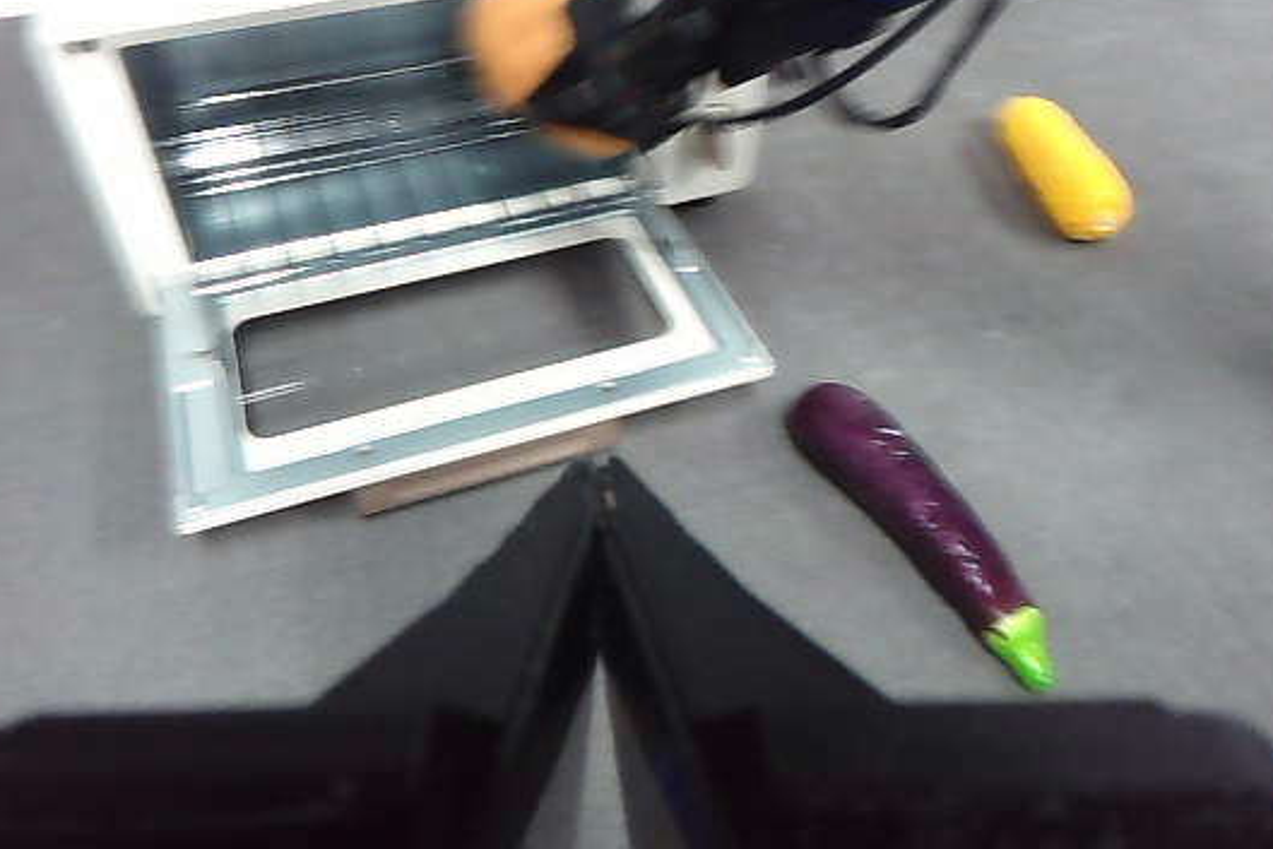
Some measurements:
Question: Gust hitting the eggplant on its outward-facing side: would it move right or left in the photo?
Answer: Left

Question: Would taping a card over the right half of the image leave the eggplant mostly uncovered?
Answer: No

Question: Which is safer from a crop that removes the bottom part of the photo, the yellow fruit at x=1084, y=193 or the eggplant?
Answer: The yellow fruit

